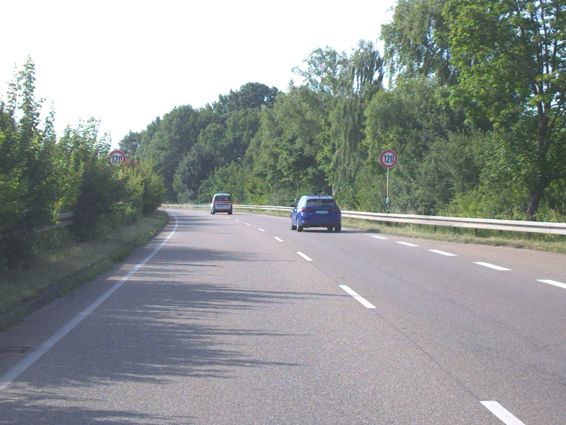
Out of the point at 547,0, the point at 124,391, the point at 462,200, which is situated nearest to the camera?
the point at 124,391

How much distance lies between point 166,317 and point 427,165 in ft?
145

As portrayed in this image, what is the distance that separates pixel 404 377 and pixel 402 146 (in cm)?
5026

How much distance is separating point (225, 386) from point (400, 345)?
3.28m

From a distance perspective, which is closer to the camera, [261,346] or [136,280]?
[261,346]

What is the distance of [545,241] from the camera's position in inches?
1466

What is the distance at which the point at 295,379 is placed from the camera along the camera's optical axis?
10.6m

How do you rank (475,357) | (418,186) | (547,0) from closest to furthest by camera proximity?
1. (475,357)
2. (547,0)
3. (418,186)

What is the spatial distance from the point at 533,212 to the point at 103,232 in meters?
17.7

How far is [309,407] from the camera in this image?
9.34m

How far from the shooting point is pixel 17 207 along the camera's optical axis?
1846 centimetres

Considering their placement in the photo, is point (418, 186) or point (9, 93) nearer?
point (9, 93)

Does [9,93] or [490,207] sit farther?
[490,207]

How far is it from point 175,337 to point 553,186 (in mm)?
28120

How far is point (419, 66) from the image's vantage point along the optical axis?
6309 centimetres

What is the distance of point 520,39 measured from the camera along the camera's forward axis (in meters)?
38.3

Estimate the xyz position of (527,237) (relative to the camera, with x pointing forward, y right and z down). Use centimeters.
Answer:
(3834, 729, 73)

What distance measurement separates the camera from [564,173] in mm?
39887

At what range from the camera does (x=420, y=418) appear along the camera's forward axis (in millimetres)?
8816

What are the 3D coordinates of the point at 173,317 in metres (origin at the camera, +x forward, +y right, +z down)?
(15.68, -1.34, 1.27)

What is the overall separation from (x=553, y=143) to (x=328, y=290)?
21697 millimetres

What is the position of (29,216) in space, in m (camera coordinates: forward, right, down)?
(18.62, -3.69, 0.05)

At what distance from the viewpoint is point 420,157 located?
60125 mm
